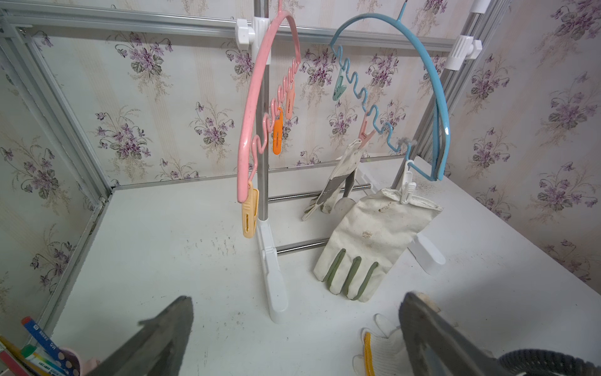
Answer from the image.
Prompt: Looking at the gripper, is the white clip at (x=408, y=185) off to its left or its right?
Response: My answer: right.

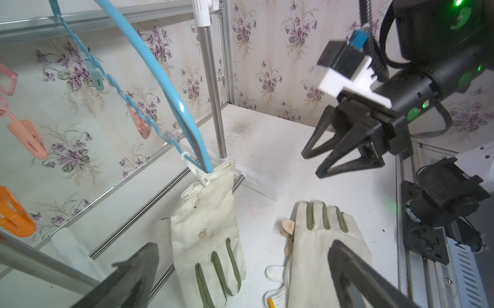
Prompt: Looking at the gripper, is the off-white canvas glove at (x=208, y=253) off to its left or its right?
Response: My answer: left.

